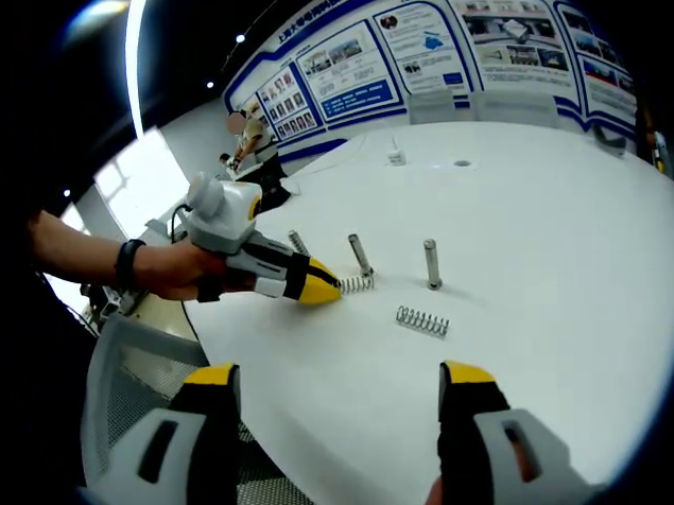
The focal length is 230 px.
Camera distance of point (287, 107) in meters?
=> ~2.8 meters
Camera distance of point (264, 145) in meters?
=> ~2.3 meters
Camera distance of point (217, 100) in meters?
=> ~3.5 meters
